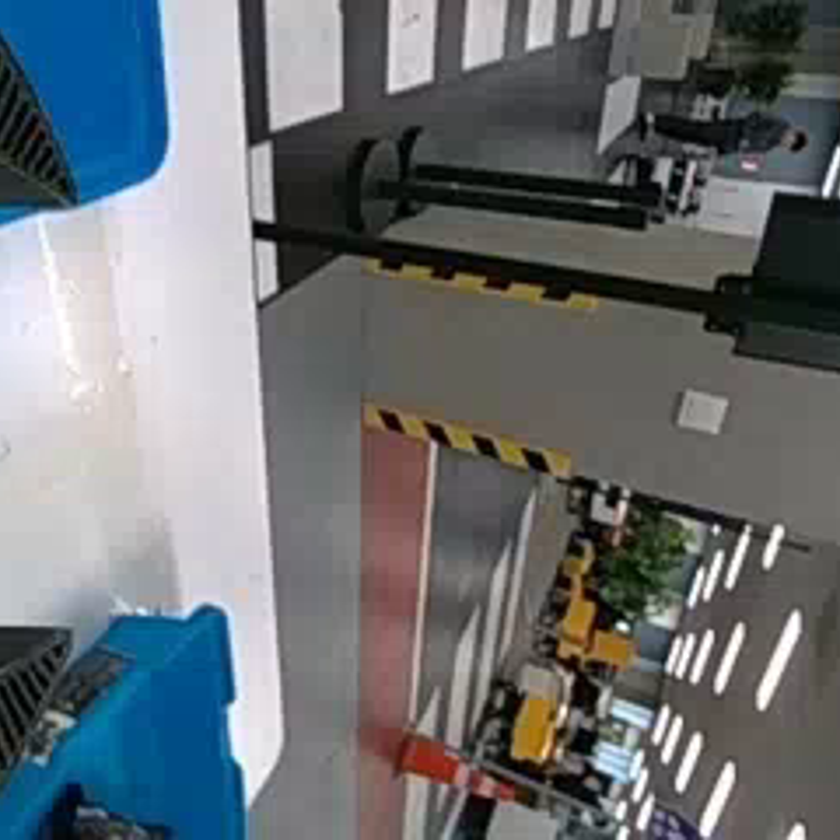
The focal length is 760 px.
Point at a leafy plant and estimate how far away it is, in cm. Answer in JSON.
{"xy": [642, 565], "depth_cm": 1015.6}
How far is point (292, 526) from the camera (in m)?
2.670
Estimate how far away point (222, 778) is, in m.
0.631
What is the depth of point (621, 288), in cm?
153.2
